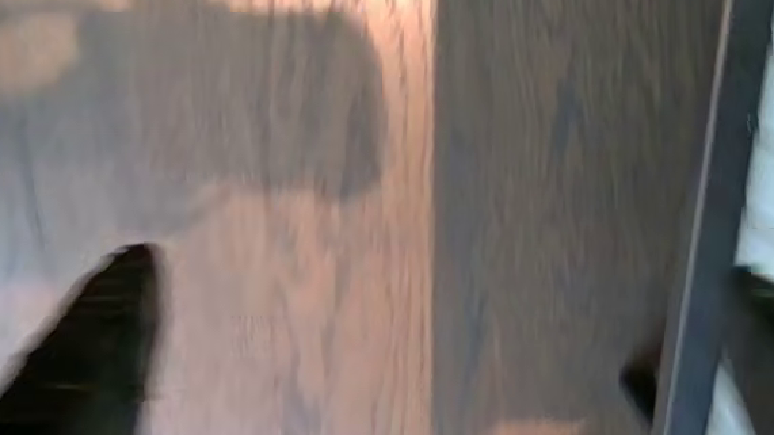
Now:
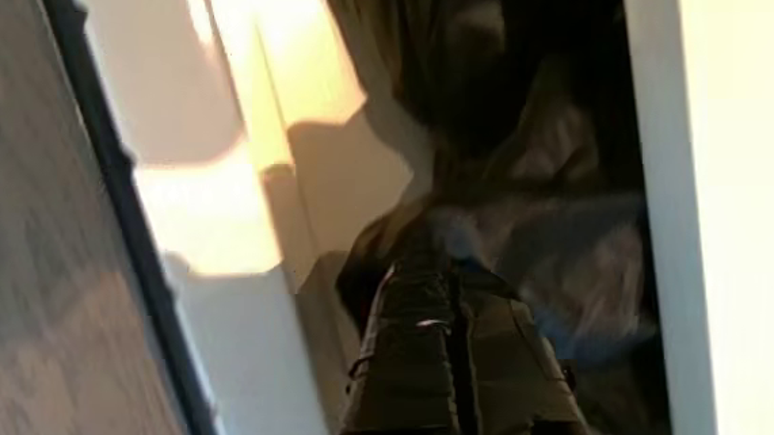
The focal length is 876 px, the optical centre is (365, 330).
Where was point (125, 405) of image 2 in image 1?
[386, 319]
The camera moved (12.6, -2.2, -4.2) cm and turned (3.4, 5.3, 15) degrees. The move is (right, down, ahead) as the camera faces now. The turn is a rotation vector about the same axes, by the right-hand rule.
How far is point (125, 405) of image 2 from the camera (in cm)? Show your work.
Same point in image 1: (386, 319)
Lens distortion: small
Without the rotation = (386, 319) rotated by (-3.4, -5.3, -15) degrees = (309, 376)
Disparity in x = 309 - 125 = 184 px
Pixels from centre = 309 - 365 = -56 px
Depth = (focal length × move right - pixels from centre × move ahead) / disparity = (876 × 12.6 - (-56) × (-4.2)) / 184 = (11037.6 - 235.2) / 184 = 10802.4 / 184 = 58.7 cm
